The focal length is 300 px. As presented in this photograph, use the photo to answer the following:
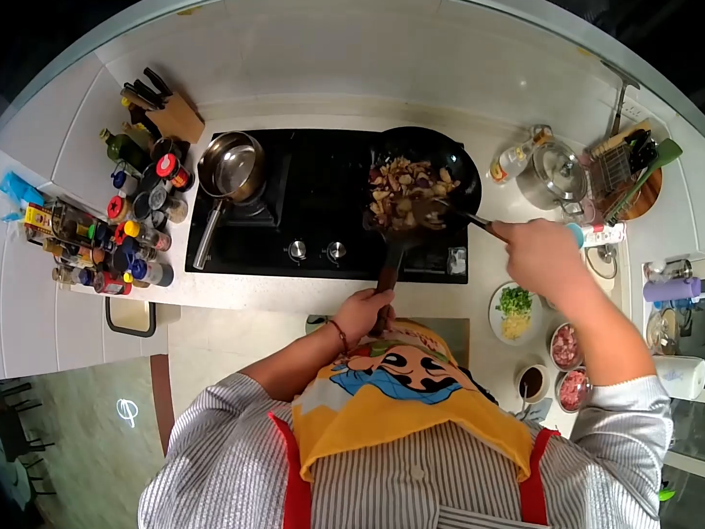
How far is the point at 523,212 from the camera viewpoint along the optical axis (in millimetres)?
838

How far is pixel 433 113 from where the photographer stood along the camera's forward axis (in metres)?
0.82

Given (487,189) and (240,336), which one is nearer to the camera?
(487,189)

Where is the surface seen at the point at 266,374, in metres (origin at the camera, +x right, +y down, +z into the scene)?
(-0.135, 0.161, 0.419)

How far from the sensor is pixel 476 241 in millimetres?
771

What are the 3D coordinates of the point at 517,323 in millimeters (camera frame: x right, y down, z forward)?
(455, 165, 729)

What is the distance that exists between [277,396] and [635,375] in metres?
0.50

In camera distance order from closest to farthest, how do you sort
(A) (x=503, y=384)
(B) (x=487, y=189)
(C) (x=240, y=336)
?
1. (A) (x=503, y=384)
2. (B) (x=487, y=189)
3. (C) (x=240, y=336)

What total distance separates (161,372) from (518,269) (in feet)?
6.24

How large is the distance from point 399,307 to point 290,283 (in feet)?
0.98

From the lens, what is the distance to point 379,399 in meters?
0.27

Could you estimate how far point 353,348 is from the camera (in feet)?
1.59

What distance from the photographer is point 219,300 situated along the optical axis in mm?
754

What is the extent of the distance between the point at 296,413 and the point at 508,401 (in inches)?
27.37

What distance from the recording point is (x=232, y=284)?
77.2 cm

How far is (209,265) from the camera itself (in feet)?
2.52

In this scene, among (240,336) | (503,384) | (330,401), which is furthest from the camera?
(240,336)

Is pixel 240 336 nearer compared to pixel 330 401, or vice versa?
pixel 330 401

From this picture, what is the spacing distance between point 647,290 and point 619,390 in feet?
2.55

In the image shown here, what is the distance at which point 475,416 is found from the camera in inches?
9.24

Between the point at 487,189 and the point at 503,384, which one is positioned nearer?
the point at 503,384

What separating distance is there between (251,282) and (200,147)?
0.48m

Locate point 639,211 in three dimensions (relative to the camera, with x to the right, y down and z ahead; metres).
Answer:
(0.899, -0.192, 0.615)
